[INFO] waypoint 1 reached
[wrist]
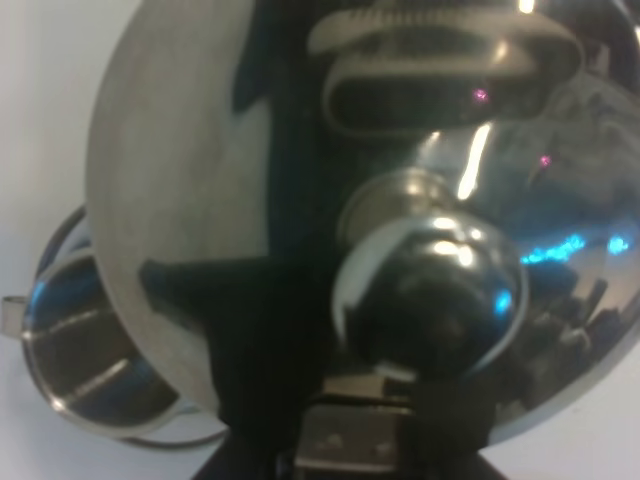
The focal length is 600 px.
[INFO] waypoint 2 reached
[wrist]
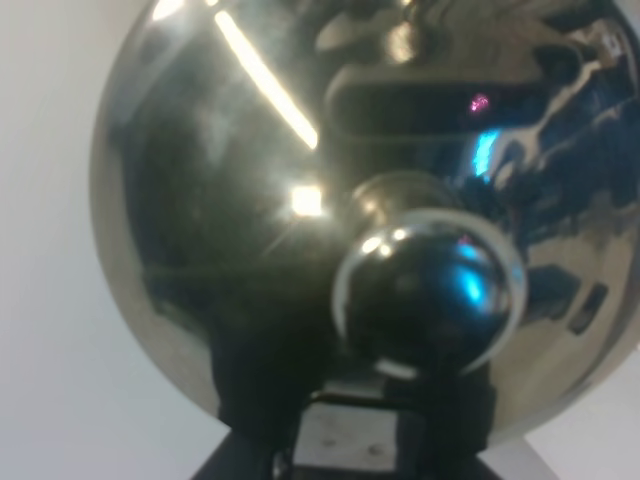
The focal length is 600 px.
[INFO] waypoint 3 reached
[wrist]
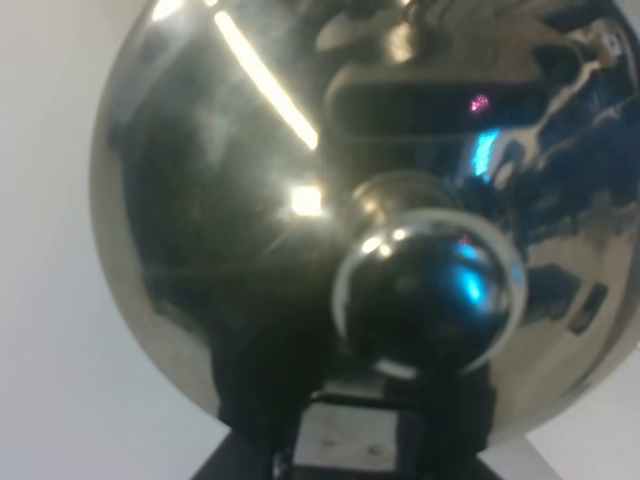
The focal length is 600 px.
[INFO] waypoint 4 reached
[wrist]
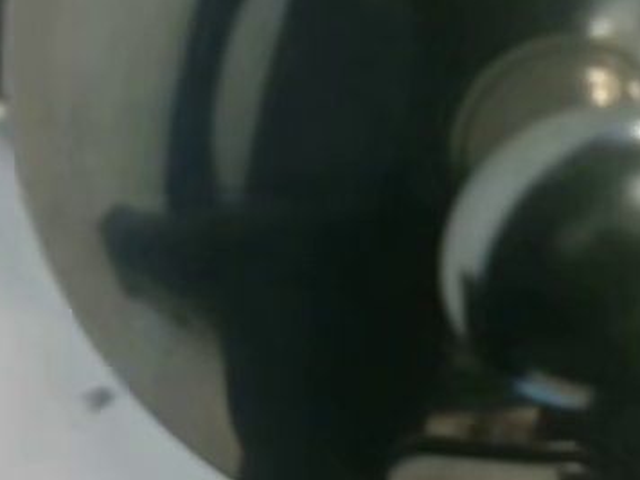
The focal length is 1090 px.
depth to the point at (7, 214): 296 mm
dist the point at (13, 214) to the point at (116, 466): 73 mm
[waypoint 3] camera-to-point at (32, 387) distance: 313 mm
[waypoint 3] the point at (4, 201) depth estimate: 304 mm
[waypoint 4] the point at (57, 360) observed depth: 305 mm
